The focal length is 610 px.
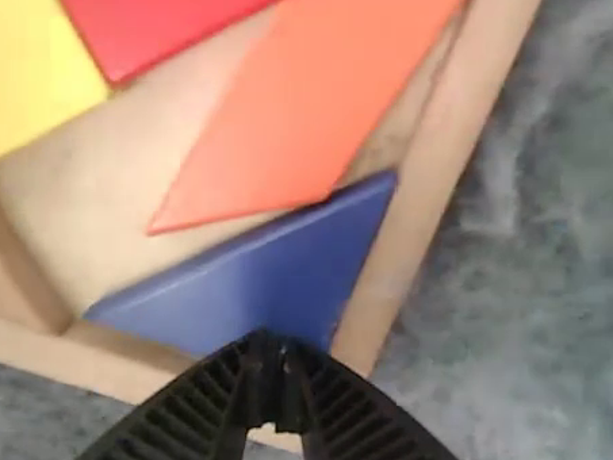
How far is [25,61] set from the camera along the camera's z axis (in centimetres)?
10.7

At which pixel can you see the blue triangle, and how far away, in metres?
(261, 273), 0.119 metres

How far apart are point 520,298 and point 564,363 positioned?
0.061 ft

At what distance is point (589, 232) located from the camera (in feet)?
0.39

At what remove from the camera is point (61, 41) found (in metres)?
0.11

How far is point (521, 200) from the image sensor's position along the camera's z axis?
0.12 m

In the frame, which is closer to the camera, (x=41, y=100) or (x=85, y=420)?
(x=41, y=100)

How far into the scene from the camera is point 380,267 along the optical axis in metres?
0.12

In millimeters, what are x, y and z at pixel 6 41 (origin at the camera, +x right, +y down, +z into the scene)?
(-51, -32, 107)

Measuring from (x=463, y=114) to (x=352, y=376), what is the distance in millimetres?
51

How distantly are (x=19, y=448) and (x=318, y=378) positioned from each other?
0.273ft

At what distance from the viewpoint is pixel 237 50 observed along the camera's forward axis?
0.11m

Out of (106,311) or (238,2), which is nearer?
(238,2)

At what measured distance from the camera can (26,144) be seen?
0.11 meters

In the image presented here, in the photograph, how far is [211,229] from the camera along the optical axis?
0.12 metres

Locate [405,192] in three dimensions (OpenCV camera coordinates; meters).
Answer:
(0.018, -0.007, 0.111)

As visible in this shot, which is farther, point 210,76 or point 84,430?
point 84,430
